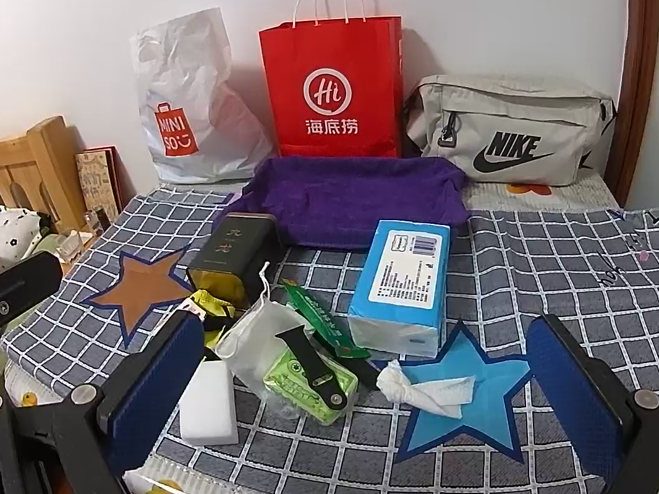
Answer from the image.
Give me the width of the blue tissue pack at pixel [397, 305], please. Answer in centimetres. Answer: 9.0cm.
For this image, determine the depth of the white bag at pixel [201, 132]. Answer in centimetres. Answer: 61.1cm.
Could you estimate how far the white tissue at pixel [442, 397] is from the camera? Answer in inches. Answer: 12.5in.
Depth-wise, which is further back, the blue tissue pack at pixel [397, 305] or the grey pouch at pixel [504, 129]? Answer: The grey pouch.
